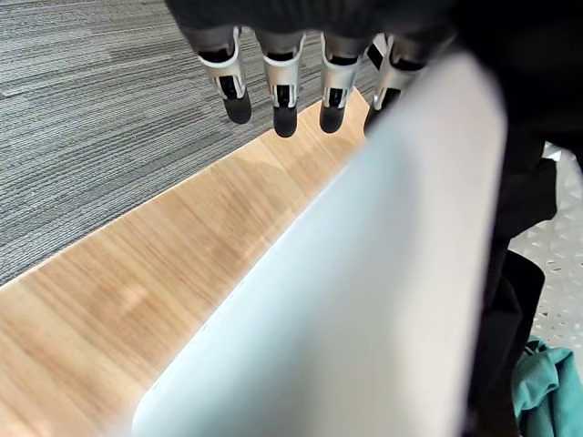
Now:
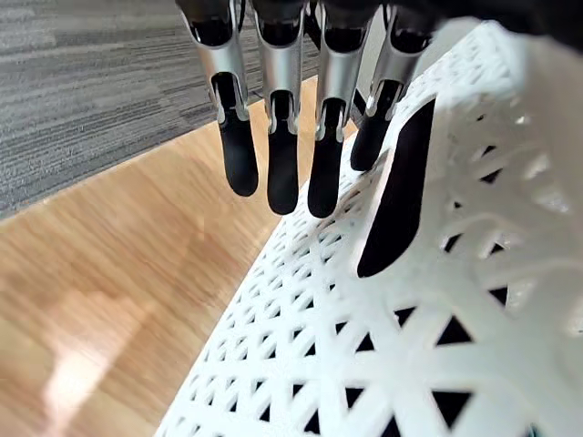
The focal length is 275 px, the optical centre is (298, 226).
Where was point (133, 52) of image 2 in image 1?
[178, 62]
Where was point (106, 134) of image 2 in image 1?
[155, 142]
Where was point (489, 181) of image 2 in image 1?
moved
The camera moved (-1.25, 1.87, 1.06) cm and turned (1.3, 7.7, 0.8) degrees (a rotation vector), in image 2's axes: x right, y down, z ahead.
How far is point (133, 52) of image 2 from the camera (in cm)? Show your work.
In image 1: (178, 62)
Lens distortion: small
Corrected for the turn = (178, 62) rotated by (-1.3, -7.7, -0.8) degrees = (131, 61)
Parallax in y = 61 - 52 = 9 px, too small to triangulate
Depth by eye ~ 71.7 cm
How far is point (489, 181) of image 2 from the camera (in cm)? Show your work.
In image 1: it moved, so can't triangulate
Depth by eye ~ 6.0 cm
